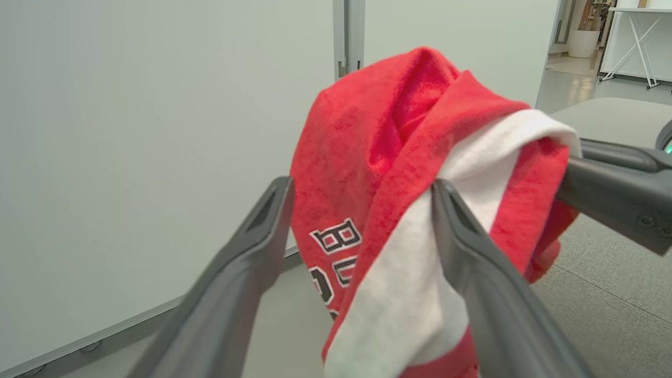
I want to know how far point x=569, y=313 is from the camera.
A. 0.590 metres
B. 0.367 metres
B. 0.367 metres
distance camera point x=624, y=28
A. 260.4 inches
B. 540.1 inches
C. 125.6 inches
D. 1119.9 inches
C. 125.6 inches
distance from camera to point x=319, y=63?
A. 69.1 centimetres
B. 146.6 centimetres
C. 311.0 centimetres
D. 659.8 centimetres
A. 69.1 centimetres
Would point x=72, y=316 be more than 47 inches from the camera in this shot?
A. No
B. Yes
A. No
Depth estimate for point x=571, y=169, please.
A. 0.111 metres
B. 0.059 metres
A. 0.111 metres
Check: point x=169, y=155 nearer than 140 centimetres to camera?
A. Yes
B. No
A. Yes
